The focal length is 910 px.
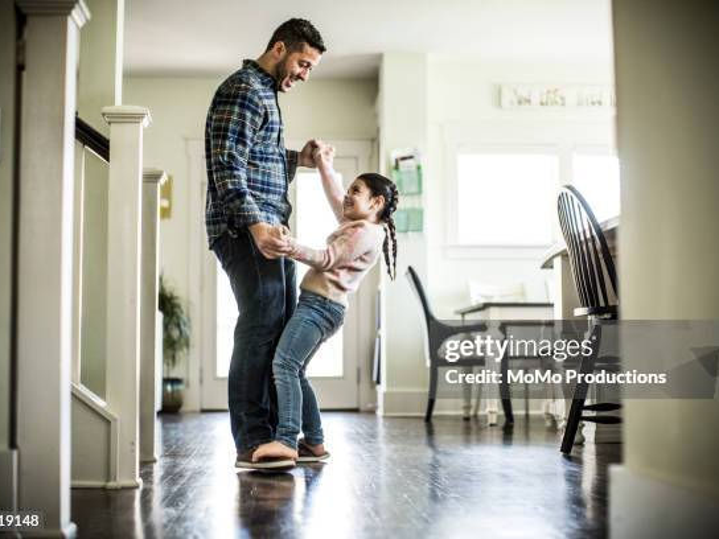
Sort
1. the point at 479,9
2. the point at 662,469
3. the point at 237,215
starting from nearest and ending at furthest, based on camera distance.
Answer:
1. the point at 662,469
2. the point at 237,215
3. the point at 479,9

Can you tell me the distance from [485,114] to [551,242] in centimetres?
101

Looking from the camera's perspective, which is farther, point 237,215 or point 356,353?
point 356,353

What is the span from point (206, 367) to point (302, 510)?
4697 mm

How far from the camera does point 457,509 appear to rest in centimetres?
196

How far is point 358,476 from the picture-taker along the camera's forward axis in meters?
2.54

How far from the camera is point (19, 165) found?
1576mm

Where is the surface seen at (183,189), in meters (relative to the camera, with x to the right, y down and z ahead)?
(-1.27, -0.58, 6.57)

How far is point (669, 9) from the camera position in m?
1.47

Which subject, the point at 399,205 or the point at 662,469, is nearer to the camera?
the point at 662,469

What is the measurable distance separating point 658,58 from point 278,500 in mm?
1251

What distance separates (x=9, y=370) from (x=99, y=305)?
4.75ft

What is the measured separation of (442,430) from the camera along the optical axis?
4.47 metres

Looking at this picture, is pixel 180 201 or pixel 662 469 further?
pixel 180 201

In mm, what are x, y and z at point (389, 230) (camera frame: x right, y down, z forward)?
(100, -131, 3071)

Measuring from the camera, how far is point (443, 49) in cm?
606

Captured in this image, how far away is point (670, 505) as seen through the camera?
1.34m

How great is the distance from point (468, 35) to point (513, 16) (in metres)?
0.41

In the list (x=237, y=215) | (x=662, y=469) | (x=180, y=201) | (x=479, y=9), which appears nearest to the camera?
(x=662, y=469)

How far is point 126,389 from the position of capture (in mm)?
2291

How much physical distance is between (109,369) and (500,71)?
15.5ft

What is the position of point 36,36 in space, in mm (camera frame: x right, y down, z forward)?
(-560, -404, 1577)

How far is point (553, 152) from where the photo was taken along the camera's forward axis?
6442 mm
